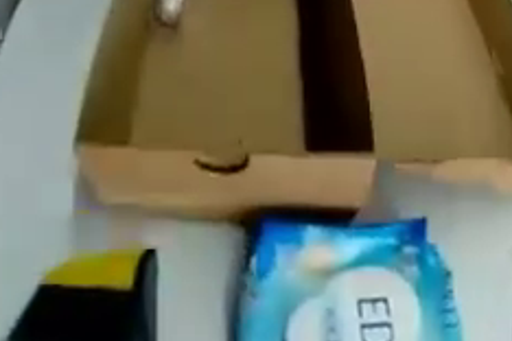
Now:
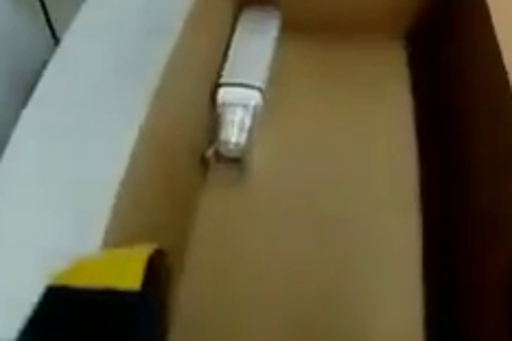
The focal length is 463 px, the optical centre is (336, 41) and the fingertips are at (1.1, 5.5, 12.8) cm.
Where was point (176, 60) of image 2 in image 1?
out of view
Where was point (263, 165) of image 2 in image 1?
[190, 34]
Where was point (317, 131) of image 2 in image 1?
[227, 8]
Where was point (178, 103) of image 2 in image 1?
out of view
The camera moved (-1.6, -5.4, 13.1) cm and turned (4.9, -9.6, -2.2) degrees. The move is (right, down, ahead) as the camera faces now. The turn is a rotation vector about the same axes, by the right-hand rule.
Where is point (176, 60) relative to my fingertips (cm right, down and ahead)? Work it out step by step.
Same point in image 1: out of view, so can't triangulate
Estimated depth: about 20.7 cm
Right of the camera: about -7.5 cm
Down from the camera: about 0.9 cm
Offset = (right, down, depth) - fingertips = (-7.5, 0.9, 20.7) - (1.1, 5.5, 12.8) = (-8.6, -4.6, 7.9) cm
Between the fingers? no
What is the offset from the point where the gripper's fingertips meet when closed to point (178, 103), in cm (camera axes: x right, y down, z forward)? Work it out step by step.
Same point in image 1: out of view, so can't triangulate
Estimated depth: about 21.1 cm
Right of the camera: about -7.6 cm
Down from the camera: about 3.0 cm
Offset = (right, down, depth) - fingertips = (-7.6, 3.0, 21.1) - (1.1, 5.5, 12.8) = (-8.7, -2.5, 8.3) cm
Between the fingers? no
